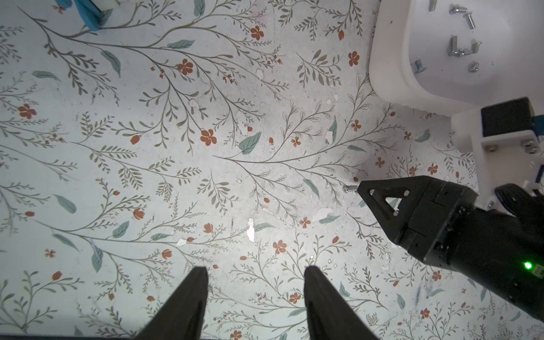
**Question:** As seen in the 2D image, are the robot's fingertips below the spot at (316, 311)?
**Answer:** No.

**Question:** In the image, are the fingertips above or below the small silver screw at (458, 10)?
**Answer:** The fingertips appear below the small silver screw at (458, 10) in the image.

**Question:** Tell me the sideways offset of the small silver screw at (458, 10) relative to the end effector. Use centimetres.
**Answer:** The TCP must translate sideways to align with the small silver screw at (458, 10), by 26 cm right.

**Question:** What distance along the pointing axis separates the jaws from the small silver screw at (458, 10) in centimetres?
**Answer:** Measured along the approach axis, the fingertips are short of the small silver screw at (458, 10) by 25 cm.

